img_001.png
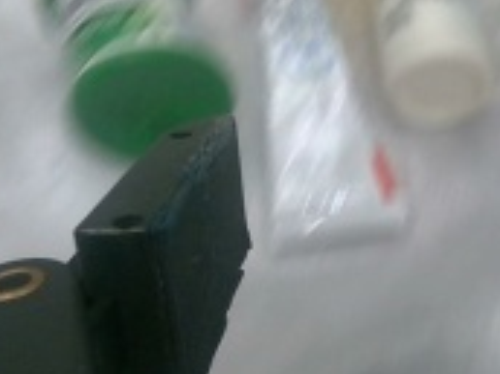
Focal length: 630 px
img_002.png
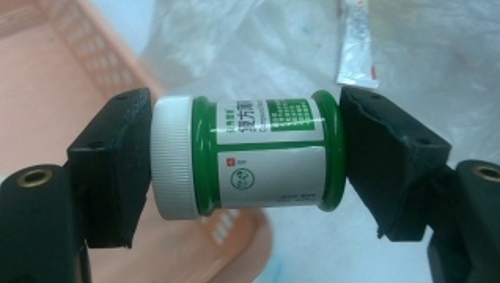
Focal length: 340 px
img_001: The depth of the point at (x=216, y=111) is 0.17 m.
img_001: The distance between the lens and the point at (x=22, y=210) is 0.17 m.
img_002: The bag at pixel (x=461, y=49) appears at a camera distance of 0.33 m.
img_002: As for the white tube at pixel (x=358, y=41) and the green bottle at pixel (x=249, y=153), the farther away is the white tube.
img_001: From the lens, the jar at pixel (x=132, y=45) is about 0.15 m away.
